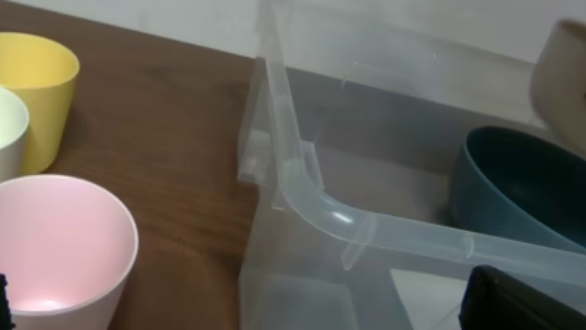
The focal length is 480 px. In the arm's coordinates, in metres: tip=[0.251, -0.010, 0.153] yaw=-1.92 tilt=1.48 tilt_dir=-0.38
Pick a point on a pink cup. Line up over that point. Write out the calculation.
Pink cup: pixel (43, 229)
Where the gripper would land: below the picture
Offset right in the picture ≈ -0.063 m
Offset up in the picture ≈ 0.111 m
Picture right, in the arm's axes = (cos(yaw), sin(yaw)) = (cos(-1.92), sin(-1.92)) = (-0.342, -0.940)
Picture up, in the arm's axes = (-sin(yaw), cos(yaw)) = (0.940, -0.342)
Move = offset right × picture right + offset up × picture up = -0.063 × (-0.342, -0.940) + 0.111 × (0.940, -0.342) = (0.126, 0.021) m
New position = tip + move = (0.251, -0.010) + (0.126, 0.021) = (0.377, 0.011) m
Distance to move = √(0.126² + 0.021²) = 0.128 m
Lined up already (within 0.02 m)? 0.128 ≥ 0.02, so no
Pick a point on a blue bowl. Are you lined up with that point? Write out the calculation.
Blue bowl: pixel (531, 196)
Where the gripper would land: below the picture
Offset right in the picture ≈ 0.319 m
Offset up in the picture ≈ 0.265 m
Picture right, in the arm's axes = (cos(yaw), sin(yaw)) = (cos(-1.92), sin(-1.92)) = (-0.342, -0.940)
Picture up, in the arm's axes = (-sin(yaw), cos(yaw)) = (0.940, -0.342)
Move = offset right × picture right + offset up × picture up = 0.319 × (-0.342, -0.940) + 0.265 × (0.940, -0.342) = (0.140, -0.390) m
New position = tip + move = (0.251, -0.010) + (0.140, -0.390) = (0.391, -0.400) m
Distance to move = √(0.140² + (-0.390)²) = 0.414 m
Lined up (within 0.02 m)? 0.414 ≥ 0.02, so no
